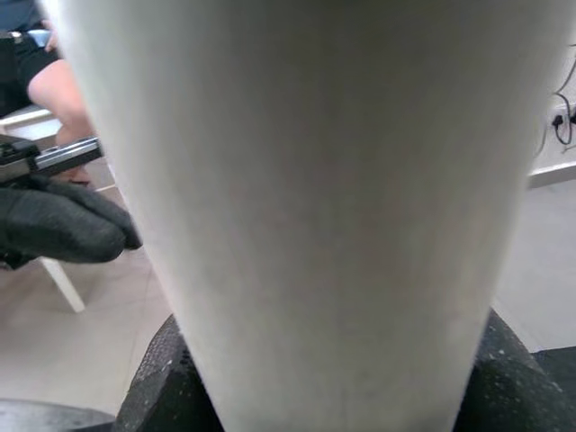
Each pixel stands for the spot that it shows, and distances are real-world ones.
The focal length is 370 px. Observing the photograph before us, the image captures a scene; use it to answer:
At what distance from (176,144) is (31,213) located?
156 millimetres

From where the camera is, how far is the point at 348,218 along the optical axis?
0.05 m

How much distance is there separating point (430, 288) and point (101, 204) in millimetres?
182

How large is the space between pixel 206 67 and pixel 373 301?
3.9 centimetres

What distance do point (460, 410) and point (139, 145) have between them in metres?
0.07

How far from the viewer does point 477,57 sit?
0.04 metres

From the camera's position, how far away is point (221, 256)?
5.3 centimetres

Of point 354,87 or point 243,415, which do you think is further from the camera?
point 243,415

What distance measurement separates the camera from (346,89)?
0.136 ft

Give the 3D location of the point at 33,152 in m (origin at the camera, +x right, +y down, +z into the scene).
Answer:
(-0.128, -0.031, 0.183)

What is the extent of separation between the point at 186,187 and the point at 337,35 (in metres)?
0.03

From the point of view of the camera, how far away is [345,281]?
0.169 ft

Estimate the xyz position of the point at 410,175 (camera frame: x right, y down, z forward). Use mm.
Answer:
(15, -5, 45)

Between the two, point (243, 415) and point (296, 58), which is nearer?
point (296, 58)

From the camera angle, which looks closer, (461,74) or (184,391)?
(461,74)

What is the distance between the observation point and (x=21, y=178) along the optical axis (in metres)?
0.18

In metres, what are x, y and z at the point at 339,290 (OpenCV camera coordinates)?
(0.007, 0.011, 0.052)

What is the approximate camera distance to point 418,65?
4.0 centimetres

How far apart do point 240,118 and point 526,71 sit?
0.114 feet

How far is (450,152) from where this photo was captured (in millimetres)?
45

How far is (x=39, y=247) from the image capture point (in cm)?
16.9
